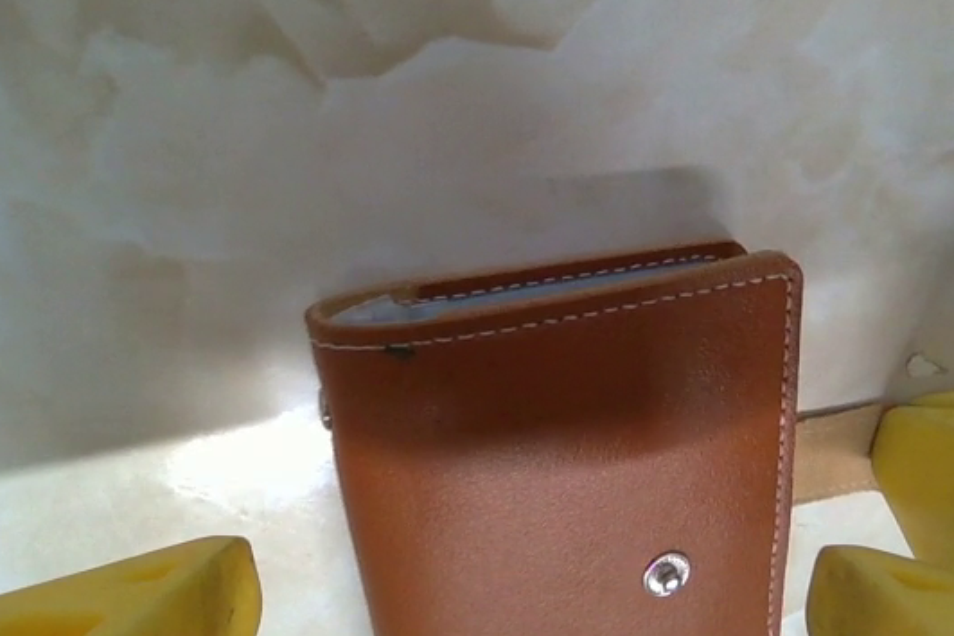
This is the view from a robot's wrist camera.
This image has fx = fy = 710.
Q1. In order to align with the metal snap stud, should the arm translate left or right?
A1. Right, that's it.

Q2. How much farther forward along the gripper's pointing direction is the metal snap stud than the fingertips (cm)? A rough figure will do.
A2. That'd be 2 centimetres.

